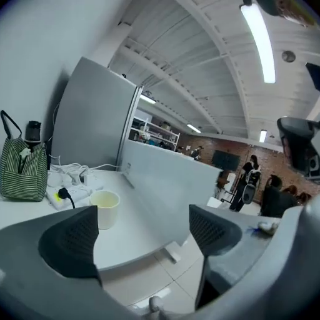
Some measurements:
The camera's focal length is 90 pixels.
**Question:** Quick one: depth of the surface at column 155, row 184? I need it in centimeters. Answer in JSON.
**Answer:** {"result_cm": 36.1}

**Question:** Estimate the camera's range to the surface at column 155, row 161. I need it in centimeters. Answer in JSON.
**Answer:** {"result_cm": 37.5}

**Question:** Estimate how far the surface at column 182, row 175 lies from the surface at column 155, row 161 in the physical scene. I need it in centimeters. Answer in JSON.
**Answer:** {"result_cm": 14.2}

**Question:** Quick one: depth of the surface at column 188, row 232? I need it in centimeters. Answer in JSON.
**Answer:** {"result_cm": 21.9}

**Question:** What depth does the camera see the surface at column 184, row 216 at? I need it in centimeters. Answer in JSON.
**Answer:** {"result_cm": 24.0}

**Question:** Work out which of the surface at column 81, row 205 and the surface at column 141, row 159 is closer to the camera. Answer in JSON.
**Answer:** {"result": "surface at column 81, row 205"}

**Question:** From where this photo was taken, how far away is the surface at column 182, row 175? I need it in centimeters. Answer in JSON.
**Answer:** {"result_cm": 26.6}

